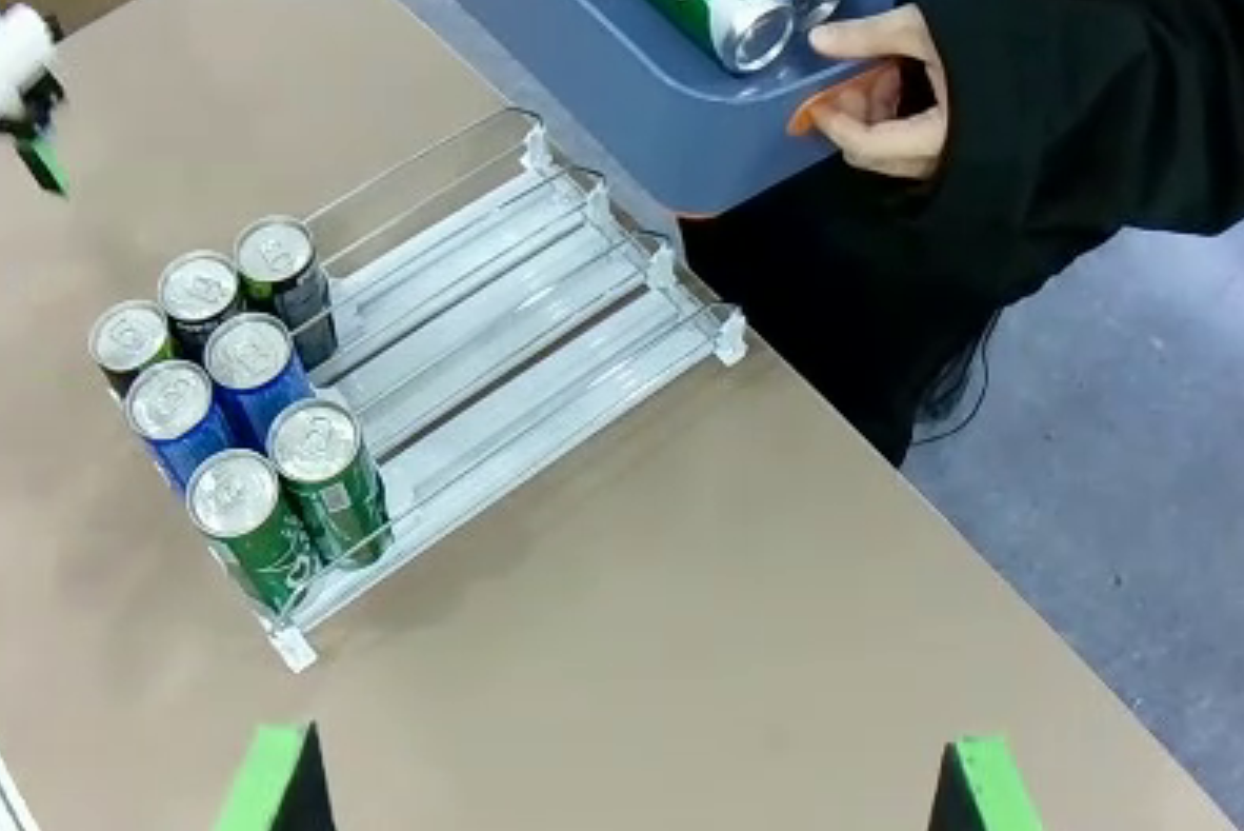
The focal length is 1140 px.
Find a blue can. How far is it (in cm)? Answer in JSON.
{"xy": [251, 358], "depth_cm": 62.6}
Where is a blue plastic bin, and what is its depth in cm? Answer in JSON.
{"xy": [699, 131], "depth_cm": 54.1}
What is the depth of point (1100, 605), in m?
1.652
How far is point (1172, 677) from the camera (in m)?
1.598
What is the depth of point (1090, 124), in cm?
52.8
